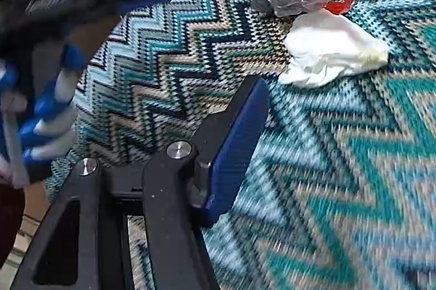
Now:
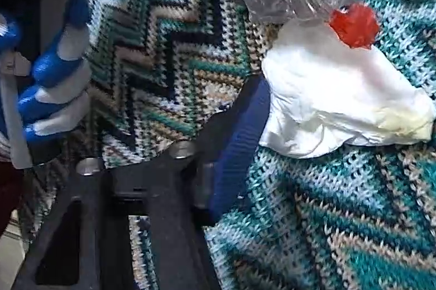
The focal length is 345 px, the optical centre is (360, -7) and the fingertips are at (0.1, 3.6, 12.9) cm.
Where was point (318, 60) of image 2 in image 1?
[320, 30]
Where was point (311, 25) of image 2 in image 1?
[314, 13]
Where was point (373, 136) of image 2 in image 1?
[355, 65]
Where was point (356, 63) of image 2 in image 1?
[342, 29]
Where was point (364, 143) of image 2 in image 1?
[350, 73]
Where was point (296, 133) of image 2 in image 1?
[309, 76]
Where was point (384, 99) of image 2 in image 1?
[359, 46]
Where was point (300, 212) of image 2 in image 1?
[315, 123]
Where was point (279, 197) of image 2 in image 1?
[301, 116]
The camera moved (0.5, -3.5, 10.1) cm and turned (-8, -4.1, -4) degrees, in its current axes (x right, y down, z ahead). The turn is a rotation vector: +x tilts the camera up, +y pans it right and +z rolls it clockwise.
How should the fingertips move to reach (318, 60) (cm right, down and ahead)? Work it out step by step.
Match in image 1: (320, 30)
Lens distortion: small
With the camera's turn undone = (320, 30) rotated by (8, 4.1, 4) degrees = (344, -20)
Shift in y = -20 - 60 = -80 px
Pixels from centre = -20 - (-7) = -13 px
Depth = (focal length · move down - pixels from centre · move ahead) / shift = (345 · (-3.5) - (-13) · 10.1) / (-80) = (-1207.5 - (-131.3)) / (-80) = -1076.2 / (-80) = 13.5 cm
Right of the camera = (x - centre x) · depth / focal length = (318 - 360) · 13.5 / 345 = -1.6 cm
Down from the camera = (y - centre y) · depth / focal length = (60 - (-7)) · 13.5 / 345 = 2.6 cm
From the fingertips = (right, down, depth) - fingertips = (-1.6, 2.6, 13.5) - (0.1, 3.6, 12.9) = (-1.7, -1.0, 0.6) cm
Is that point where the fingertips would close? maybe
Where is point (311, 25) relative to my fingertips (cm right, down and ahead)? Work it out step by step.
Match in image 1: (314, 13)
Lens distortion: small
With the camera's turn undone = (314, 13) rotated by (8, 4.1, 4) degrees = (339, -38)
Shift in y = -38 - 25 = -63 px
Pixels from centre = -38 - (-7) = -31 px
Depth = (focal length · move down - pixels from centre · move ahead) / shift = (345 · (-3.5) - (-31) · 10.1) / (-63) = (-1207.5 - (-313.1)) / (-63) = -894.4 / (-63) = 14.2 cm
Right of the camera = (x - centre x) · depth / focal length = (311 - 360) · 14.2 / 345 = -2.0 cm
Down from the camera = (y - centre y) · depth / focal length = (25 - (-7)) · 14.2 / 345 = 1.3 cm
From the fingertips = (right, down, depth) - fingertips = (-2.0, 1.3, 14.2) - (0.1, 3.6, 12.9) = (-2.1, -2.3, 1.3) cm
Is that point where the fingertips would close? no
